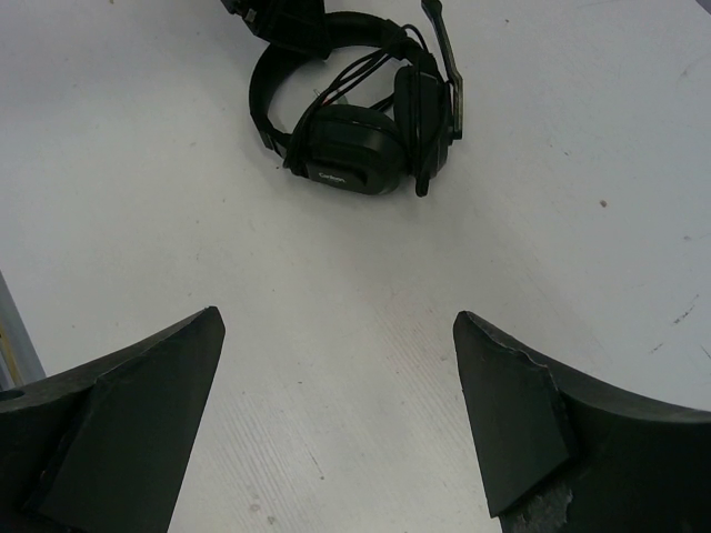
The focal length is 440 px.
Could you tell me how far apart the spot at [489, 468] and the spot at [408, 416] really are, in millimeters? Number only. -> 233
In three-dimensional space, how far apart are the spot at [246, 466] and the spot at [379, 194], in millimeters? Number only. -> 247
From the camera's viewpoint, is the spot at [119, 200] closer in than the spot at [313, 132]? Write 1 for yes and 0 for no. -> 0
